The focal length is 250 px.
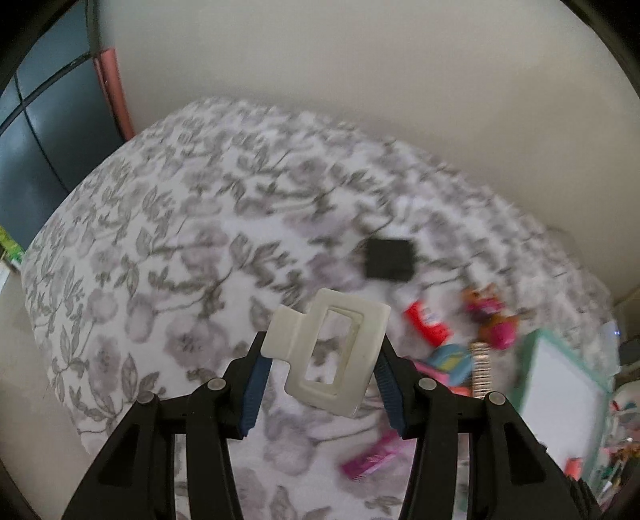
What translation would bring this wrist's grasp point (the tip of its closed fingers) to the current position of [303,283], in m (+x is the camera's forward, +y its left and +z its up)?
(0.124, 0.015, 0.026)

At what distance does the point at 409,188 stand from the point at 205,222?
294 mm

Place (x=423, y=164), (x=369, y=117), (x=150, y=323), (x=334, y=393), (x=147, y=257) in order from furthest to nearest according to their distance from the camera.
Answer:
(x=369, y=117)
(x=423, y=164)
(x=147, y=257)
(x=150, y=323)
(x=334, y=393)

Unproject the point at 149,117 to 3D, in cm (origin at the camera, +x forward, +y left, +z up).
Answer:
(78.3, 81.2, 75.8)

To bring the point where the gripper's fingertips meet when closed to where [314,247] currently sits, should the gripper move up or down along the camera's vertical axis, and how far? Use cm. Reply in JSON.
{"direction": "up", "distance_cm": 6.7}

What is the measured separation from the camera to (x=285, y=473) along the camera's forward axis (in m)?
0.162

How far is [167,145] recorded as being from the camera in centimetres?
39.4

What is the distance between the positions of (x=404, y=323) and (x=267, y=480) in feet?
0.671

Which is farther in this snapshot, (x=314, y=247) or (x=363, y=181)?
(x=363, y=181)

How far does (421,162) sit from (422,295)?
26.6 centimetres

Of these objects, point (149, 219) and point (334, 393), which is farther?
point (149, 219)

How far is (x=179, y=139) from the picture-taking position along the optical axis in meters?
0.405

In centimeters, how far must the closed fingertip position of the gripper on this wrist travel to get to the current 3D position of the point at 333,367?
9.9

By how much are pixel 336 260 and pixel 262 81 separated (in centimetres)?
53.2

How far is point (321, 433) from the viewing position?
18.4 cm

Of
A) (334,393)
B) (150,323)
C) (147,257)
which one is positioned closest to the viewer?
(334,393)

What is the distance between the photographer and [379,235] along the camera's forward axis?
286 millimetres

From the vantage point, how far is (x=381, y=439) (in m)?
0.181

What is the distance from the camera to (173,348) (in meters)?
0.210

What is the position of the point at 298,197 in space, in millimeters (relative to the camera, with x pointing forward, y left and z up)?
(318, 28, 105)

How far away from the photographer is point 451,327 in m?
0.238

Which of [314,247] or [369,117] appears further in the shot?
[369,117]

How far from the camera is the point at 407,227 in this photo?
297 mm

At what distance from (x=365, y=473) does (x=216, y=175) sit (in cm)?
42.4

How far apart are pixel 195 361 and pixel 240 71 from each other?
68.0cm

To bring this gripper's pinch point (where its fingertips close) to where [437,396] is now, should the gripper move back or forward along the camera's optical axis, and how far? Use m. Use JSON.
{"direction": "back", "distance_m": 0.065}

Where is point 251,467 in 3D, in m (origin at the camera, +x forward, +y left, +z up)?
(0.163, 0.059, -0.170)
